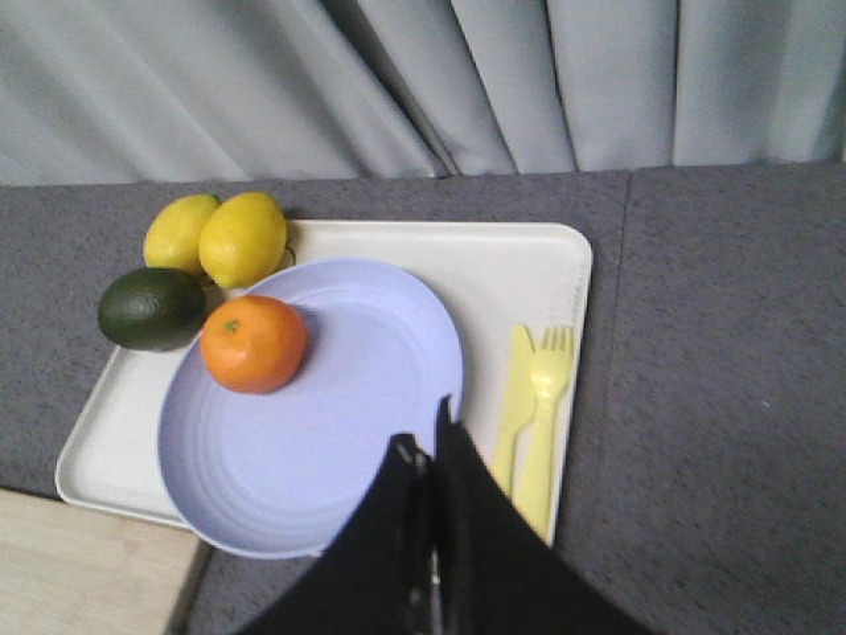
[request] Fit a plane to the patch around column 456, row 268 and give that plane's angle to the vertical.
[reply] 88 deg
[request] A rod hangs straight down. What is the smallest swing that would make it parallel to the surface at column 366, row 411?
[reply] 89 deg
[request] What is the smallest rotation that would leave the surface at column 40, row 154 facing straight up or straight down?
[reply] 89 deg
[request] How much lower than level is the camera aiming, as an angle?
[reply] 55 deg
